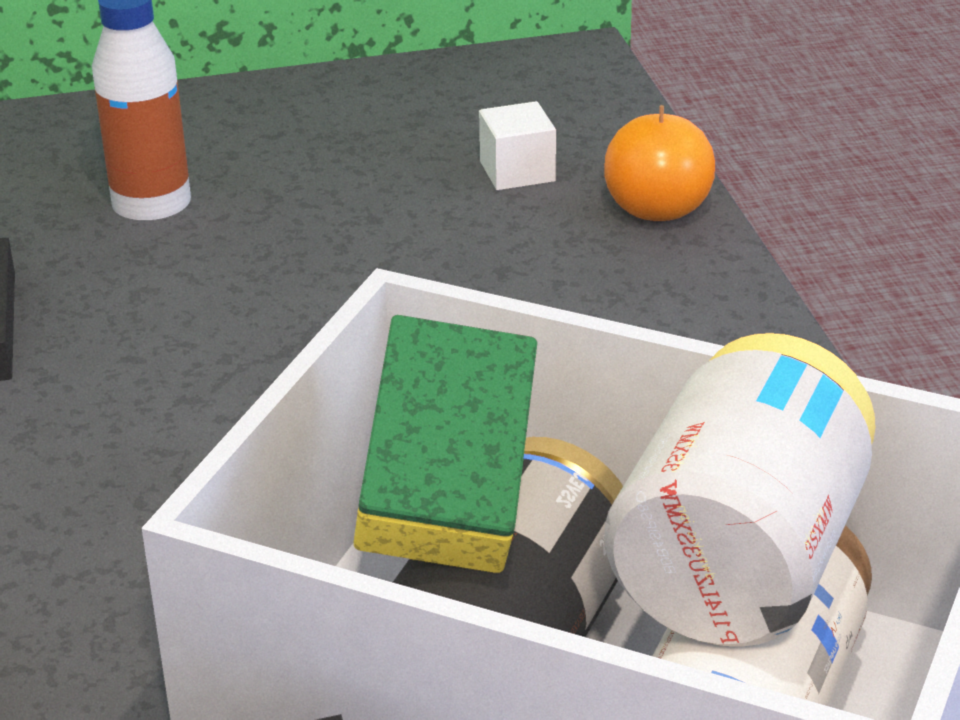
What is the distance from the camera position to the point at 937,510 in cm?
82.7

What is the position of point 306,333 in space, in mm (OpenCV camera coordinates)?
(-94, -14, 1068)

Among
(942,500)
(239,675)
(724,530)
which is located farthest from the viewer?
(942,500)

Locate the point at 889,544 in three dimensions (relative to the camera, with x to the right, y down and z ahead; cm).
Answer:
(17.6, 7.9, 84.8)

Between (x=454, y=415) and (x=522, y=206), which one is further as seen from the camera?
(x=522, y=206)

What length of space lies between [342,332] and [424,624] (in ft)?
0.607

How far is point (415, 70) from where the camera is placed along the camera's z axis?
52.25 inches

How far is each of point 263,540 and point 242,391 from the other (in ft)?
0.686

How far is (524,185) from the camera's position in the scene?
119.3cm

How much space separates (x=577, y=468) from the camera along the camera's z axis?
2.764ft

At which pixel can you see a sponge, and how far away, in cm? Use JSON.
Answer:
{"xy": [447, 444], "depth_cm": 77.0}

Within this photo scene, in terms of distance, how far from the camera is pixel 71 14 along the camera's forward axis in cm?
128.1

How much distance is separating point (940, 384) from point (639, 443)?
4.714ft

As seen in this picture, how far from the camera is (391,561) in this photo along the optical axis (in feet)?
2.974

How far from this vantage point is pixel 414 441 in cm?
76.9

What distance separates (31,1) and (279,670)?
0.656 metres

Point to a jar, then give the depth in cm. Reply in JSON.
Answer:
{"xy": [744, 491], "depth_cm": 70.7}

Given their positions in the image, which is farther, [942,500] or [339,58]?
[339,58]

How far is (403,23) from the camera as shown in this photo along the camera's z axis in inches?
52.70
